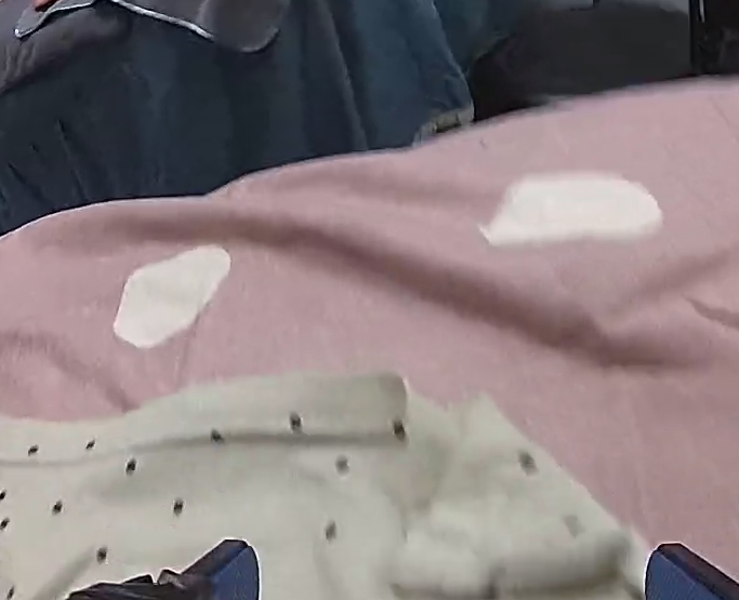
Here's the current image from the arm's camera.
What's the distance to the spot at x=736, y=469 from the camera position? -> roughly 6.7 in
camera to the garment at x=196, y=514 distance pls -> roughly 10.5 in
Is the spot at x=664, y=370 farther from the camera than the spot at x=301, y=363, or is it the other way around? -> the spot at x=301, y=363
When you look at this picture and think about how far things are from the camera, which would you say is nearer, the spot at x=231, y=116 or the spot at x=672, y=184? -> the spot at x=672, y=184
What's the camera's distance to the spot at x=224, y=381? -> roughly 12.0 in
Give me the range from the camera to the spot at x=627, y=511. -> roughly 7.3 in
